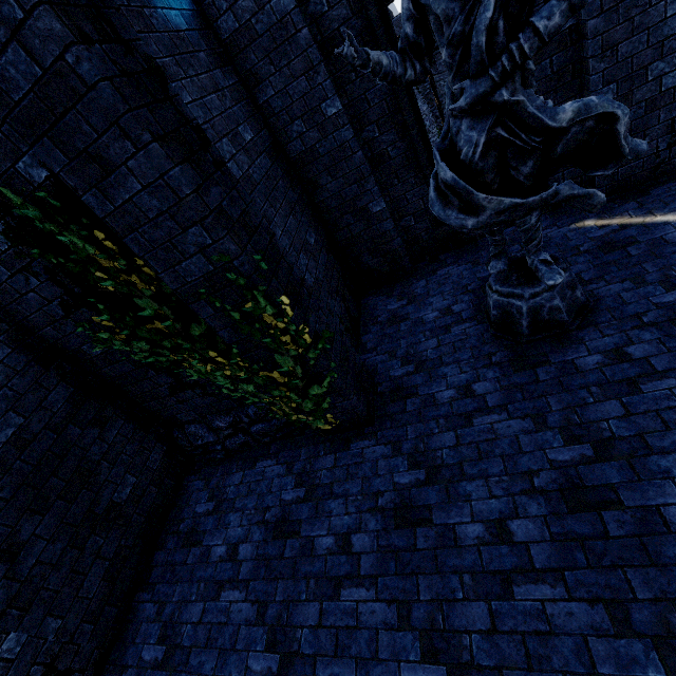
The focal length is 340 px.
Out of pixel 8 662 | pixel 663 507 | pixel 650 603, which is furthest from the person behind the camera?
pixel 8 662

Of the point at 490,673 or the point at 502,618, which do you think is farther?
the point at 502,618

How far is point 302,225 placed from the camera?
4.93 m

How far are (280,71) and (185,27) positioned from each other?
1.13 meters

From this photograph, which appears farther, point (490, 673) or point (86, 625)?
point (86, 625)

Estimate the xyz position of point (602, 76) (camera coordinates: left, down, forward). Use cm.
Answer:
(-320, -316, 409)

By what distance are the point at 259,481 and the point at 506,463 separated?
3085 millimetres

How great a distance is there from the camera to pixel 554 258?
3.86 m

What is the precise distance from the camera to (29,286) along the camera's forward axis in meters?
3.56

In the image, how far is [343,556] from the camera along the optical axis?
3.37 m

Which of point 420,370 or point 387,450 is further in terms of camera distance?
point 420,370

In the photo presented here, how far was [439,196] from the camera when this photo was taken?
3.26 m

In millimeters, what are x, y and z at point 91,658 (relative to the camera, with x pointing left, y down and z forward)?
(2712, 3525, 3717)

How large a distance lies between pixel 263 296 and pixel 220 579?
330 centimetres

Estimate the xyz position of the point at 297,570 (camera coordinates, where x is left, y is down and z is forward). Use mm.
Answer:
(420, 2405, 3490)

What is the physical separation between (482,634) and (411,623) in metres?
0.54

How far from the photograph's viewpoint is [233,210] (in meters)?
2.88

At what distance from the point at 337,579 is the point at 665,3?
6907 mm

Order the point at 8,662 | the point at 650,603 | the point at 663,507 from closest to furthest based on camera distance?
the point at 650,603
the point at 663,507
the point at 8,662

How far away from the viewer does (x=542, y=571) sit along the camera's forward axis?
2.57 meters

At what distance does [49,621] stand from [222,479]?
7.00ft

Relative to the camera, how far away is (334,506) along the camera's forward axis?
378 cm

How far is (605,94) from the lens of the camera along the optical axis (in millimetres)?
4199
